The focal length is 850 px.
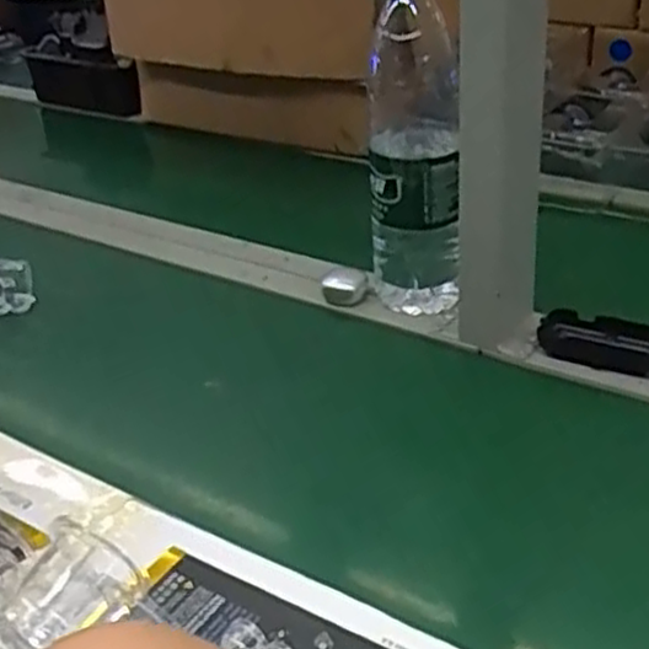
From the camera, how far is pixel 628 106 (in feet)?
3.644

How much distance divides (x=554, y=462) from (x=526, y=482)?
52 millimetres

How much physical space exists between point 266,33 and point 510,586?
75.3 cm

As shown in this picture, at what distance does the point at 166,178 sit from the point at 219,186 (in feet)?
0.471

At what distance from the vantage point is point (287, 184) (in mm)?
1188

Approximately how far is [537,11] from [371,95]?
168 millimetres

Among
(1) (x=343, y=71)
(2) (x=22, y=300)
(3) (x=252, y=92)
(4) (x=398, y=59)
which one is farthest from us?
(3) (x=252, y=92)

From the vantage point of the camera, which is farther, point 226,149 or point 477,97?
point 226,149

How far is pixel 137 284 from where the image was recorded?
3.130 ft

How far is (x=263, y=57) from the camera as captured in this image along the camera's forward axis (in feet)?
3.689

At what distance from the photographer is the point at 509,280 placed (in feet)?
2.409

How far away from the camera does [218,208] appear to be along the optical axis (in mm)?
1275

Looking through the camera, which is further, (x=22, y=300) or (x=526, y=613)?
(x=526, y=613)

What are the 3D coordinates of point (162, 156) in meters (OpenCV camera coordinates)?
(-0.268, -0.279, 1.418)

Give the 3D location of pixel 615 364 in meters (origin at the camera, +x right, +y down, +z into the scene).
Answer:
(0.248, 0.034, 0.722)

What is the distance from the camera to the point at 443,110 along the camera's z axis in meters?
0.787

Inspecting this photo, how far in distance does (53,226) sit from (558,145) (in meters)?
0.655

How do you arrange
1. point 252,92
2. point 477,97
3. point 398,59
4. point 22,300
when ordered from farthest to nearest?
point 252,92 > point 22,300 > point 398,59 > point 477,97

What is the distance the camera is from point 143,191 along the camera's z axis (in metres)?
1.429

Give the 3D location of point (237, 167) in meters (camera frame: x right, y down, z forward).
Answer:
(-0.130, -0.235, 1.278)

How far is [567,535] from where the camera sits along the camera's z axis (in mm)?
994

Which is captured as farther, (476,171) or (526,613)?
(526,613)

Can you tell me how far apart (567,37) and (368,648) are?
158.4 cm
